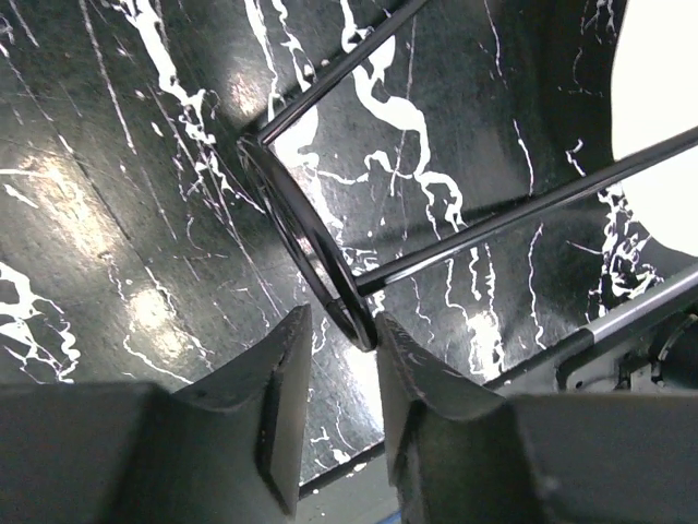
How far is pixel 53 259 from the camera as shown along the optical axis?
0.158 meters

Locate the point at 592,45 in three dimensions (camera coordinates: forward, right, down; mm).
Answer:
(196, 113, -103)

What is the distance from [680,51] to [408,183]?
0.130 metres

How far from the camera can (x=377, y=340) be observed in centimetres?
12.4

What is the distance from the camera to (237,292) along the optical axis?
187 millimetres

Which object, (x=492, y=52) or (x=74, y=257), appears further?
(x=492, y=52)

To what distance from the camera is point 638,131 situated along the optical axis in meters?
0.177

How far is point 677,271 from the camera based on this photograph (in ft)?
0.935

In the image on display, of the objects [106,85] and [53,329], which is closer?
[106,85]

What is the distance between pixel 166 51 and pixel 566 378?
0.283m

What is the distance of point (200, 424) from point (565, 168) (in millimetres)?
228

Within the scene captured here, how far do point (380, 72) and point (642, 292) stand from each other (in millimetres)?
234

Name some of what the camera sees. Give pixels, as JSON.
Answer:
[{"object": "black bent wire tong", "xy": [491, 218]}]

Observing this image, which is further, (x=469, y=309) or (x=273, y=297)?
(x=469, y=309)

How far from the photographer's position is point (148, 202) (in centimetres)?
16.1

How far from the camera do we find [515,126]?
20.0 cm

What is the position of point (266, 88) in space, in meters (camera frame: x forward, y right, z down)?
(0.159, -0.032, -0.066)

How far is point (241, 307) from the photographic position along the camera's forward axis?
19.0 centimetres
